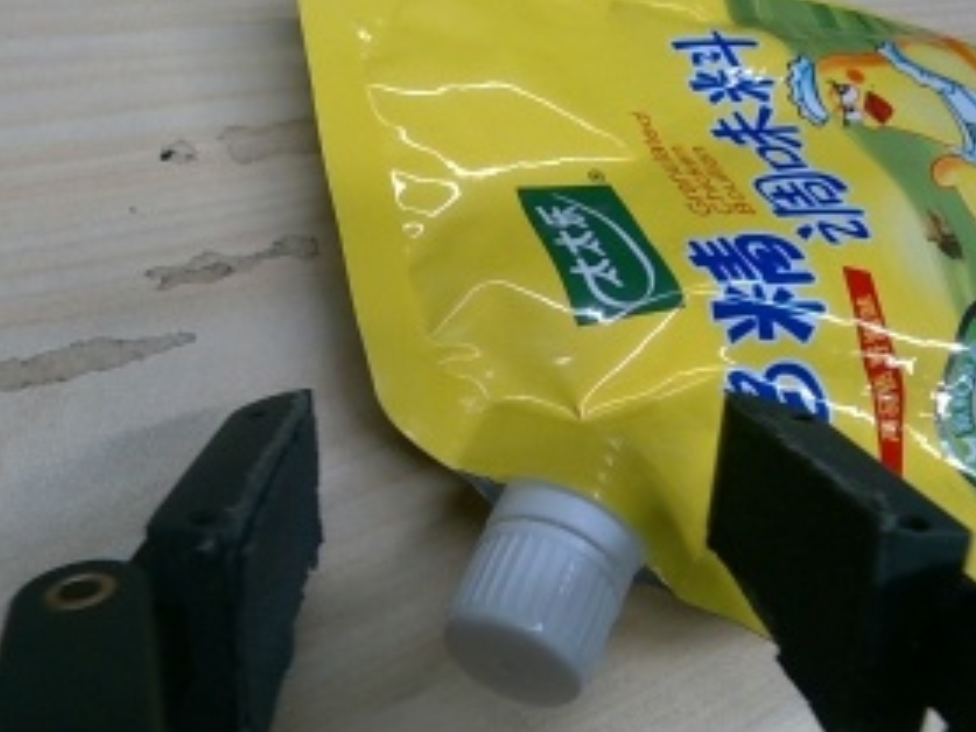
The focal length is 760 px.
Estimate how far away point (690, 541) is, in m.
0.099
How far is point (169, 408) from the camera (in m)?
0.119
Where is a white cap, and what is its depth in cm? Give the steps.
Position in the image: (557, 562)
Edges: (500, 693), (583, 499)
Size in the image = √((583 − 500)² + (693 − 499)²) = 211 px
True size ≈ 2.9 cm
Depth = focal length × true size / size in the image = 760 × 2.9 / 211 = 10.4 cm
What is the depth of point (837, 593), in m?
0.074
